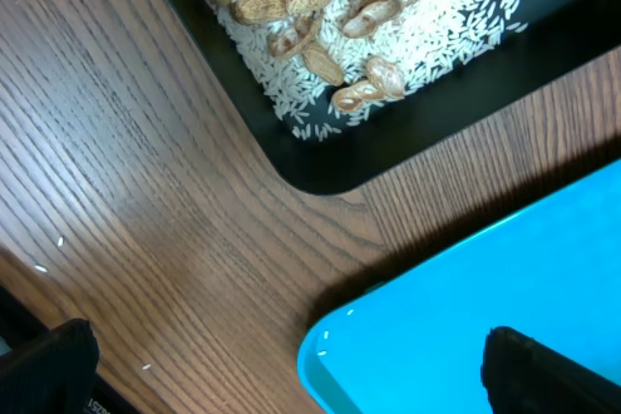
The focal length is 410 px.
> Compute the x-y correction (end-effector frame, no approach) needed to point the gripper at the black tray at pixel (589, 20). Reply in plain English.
12.6 centimetres to the right and 6.5 centimetres up.
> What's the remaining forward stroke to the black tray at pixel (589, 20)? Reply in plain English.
11.5 centimetres or so.
